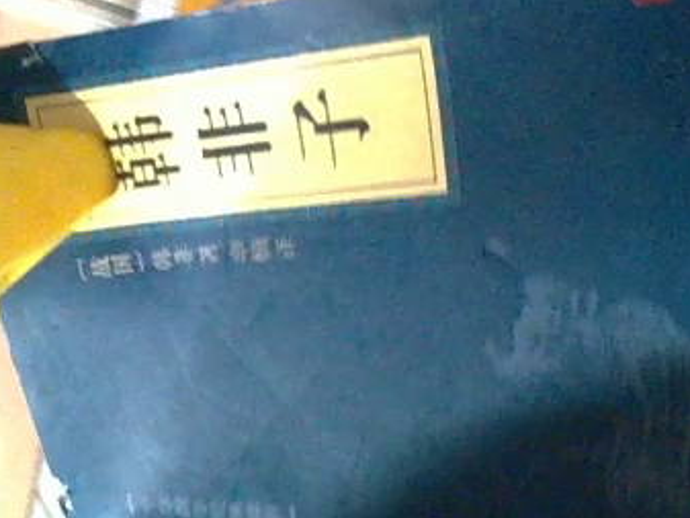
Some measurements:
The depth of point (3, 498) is 698 mm.
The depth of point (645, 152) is 134 mm.
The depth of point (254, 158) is 170 mm.
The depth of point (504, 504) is 158 mm.
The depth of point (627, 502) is 147 mm.
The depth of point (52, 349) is 199 mm.
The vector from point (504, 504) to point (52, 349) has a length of 113 mm.
